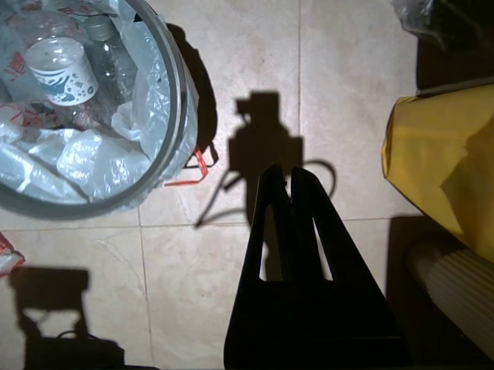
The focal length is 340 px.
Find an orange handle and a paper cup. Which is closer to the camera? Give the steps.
Orange handle: pixel (205, 169), depth ≈ 62.6 cm
Paper cup: pixel (62, 72), depth ≈ 39.2 cm
Depths: 39.2 < 62.6
Closer: paper cup
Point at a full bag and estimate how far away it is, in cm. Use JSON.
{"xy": [84, 157], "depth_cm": 38.3}
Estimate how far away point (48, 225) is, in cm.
63.2
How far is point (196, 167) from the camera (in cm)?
62.7
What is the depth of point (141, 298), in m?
0.665
